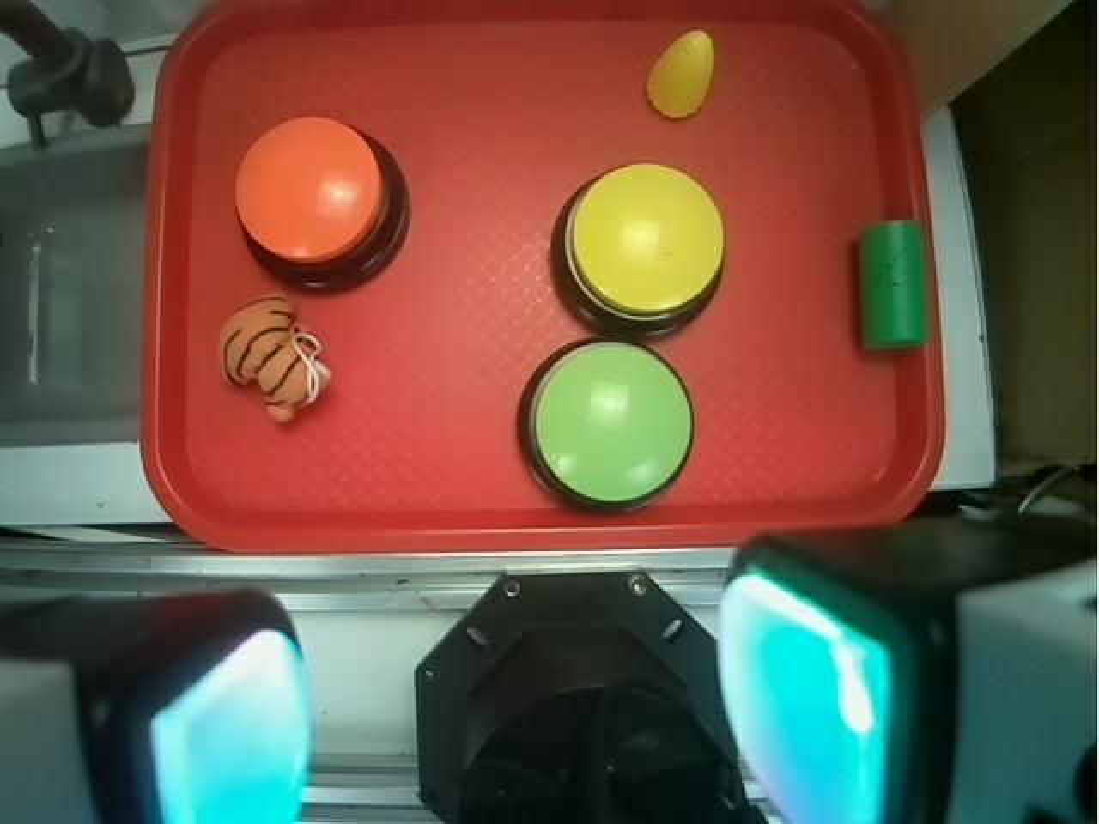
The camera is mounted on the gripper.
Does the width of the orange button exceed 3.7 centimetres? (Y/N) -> Y
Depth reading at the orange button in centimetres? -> 26.2 centimetres
